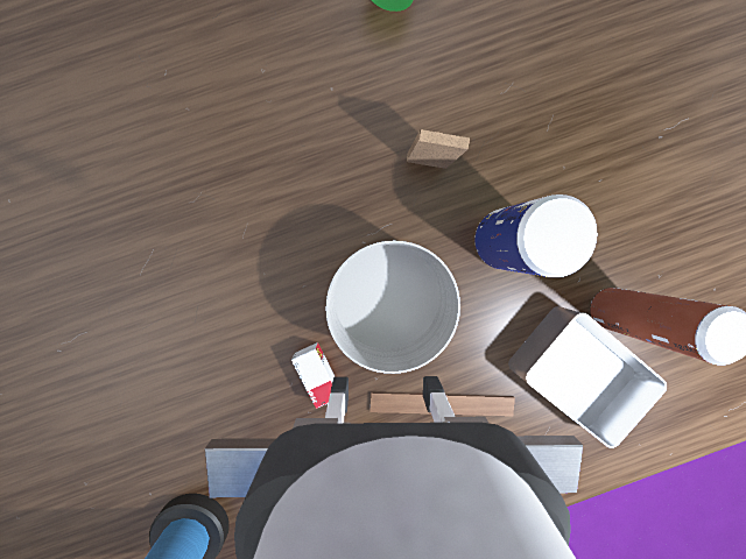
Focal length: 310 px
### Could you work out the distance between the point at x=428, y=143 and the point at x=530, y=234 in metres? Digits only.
0.128

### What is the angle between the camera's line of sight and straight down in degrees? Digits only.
7

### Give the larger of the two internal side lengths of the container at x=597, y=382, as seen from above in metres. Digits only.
0.144

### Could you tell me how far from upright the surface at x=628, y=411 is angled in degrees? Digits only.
0

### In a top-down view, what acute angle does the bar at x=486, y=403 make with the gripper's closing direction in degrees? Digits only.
3

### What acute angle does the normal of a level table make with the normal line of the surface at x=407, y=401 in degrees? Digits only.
1

